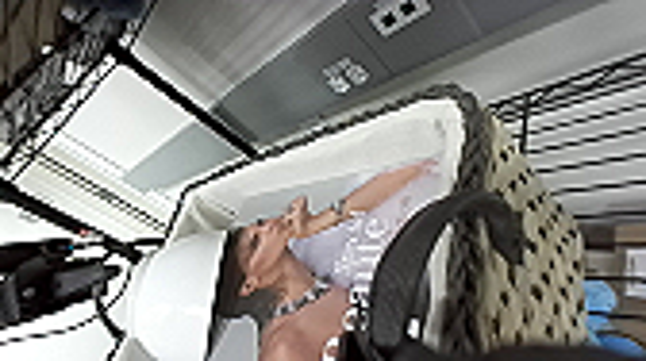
From this vantage point, how far off is the spot at pixel <121, 120>? -> about 1021 mm
Check the photo: how much farther is the spot at pixel <198, 78> than the spot at pixel <567, 151>? -> about 195 mm
The spot at pixel <236, 117> and the spot at pixel <86, 293>: which of them is farther from the lens? -> the spot at pixel <236, 117>
Tell me the distance from the camera to the spot at pixel <174, 97>. -> about 700 mm
Work out how far the spot at pixel <501, 32> is from the camera's viewpoint. -> about 421 mm
